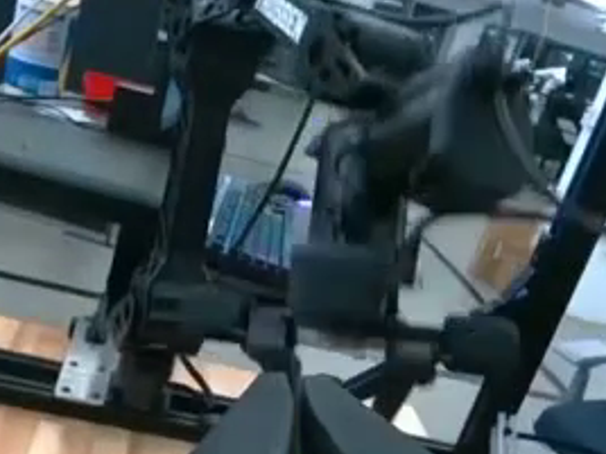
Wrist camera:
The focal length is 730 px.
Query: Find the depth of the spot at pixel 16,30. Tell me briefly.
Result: The distance between the lens and the spot at pixel 16,30 is 1213 millimeters.
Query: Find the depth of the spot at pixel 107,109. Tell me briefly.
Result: The distance between the lens and the spot at pixel 107,109 is 1330 millimeters.
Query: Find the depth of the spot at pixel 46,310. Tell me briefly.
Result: The distance between the lens and the spot at pixel 46,310 is 2586 millimeters.
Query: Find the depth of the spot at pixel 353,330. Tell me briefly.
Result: The distance between the lens and the spot at pixel 353,330 is 411 millimeters.
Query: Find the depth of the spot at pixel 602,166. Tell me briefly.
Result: The distance between the lens and the spot at pixel 602,166 is 658 millimeters.
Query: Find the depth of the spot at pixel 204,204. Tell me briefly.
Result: The distance between the lens and the spot at pixel 204,204 is 673 millimeters.
